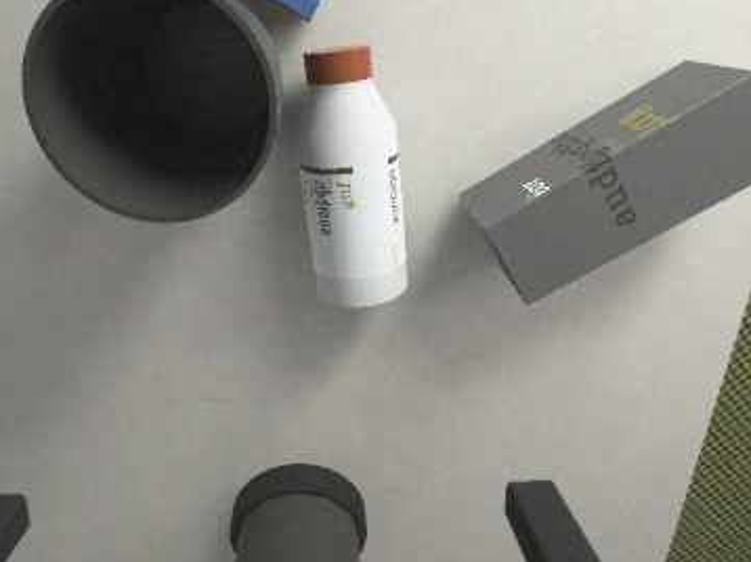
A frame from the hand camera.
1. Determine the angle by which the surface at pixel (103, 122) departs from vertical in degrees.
3 deg
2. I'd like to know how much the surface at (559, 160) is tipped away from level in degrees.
90 deg
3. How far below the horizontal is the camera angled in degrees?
64 deg
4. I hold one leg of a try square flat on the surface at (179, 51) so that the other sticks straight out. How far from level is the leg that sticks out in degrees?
90 deg
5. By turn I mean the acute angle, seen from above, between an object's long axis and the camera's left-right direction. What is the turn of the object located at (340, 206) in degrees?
85 deg
